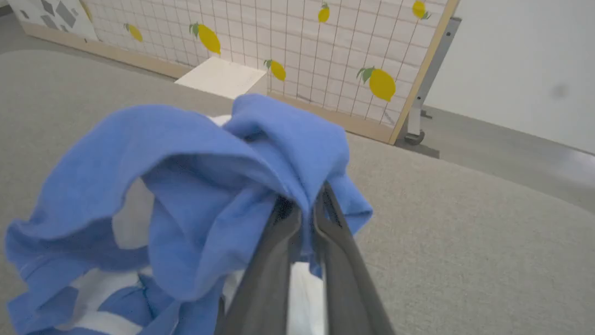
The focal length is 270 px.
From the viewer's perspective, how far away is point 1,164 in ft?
0.911

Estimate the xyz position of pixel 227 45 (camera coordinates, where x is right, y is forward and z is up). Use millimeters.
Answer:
(-233, 883, 405)

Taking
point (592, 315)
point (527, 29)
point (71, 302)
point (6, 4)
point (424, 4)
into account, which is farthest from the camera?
point (6, 4)

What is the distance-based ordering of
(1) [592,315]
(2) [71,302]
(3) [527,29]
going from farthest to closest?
(3) [527,29]
(1) [592,315]
(2) [71,302]

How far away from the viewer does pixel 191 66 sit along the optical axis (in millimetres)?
1003

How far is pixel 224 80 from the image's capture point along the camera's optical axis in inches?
33.24

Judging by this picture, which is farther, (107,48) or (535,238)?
(107,48)

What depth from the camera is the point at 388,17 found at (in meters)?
0.658

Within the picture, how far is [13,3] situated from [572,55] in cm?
210.9

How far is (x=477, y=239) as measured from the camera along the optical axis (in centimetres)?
27.6

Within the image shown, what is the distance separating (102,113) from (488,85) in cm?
99.9

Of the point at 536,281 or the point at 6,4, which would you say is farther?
the point at 6,4

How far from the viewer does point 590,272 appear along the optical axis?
0.269m

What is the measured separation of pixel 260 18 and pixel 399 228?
739 millimetres

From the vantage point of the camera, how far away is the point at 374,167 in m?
0.335

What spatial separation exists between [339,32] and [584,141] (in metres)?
0.861

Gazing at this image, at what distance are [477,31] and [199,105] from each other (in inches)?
31.43

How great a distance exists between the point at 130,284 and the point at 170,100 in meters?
0.287

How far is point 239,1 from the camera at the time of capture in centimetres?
76.5

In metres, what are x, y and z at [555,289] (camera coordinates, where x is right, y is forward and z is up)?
(0.246, 0.250, -0.116)

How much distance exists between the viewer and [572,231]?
0.305m

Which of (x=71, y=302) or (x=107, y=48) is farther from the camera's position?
(x=107, y=48)

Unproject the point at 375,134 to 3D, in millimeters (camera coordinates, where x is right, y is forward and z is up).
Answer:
(264, 904, 109)
